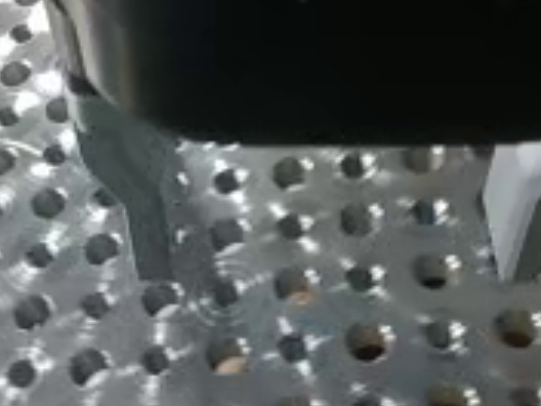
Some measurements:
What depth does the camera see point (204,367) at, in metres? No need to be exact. 0.18 metres.
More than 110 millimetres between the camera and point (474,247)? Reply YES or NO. YES.
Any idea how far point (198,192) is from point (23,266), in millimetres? 42 millimetres.
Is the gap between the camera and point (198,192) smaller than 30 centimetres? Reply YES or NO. YES.
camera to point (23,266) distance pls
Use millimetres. 206 millimetres.
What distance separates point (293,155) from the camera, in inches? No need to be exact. 8 inches.
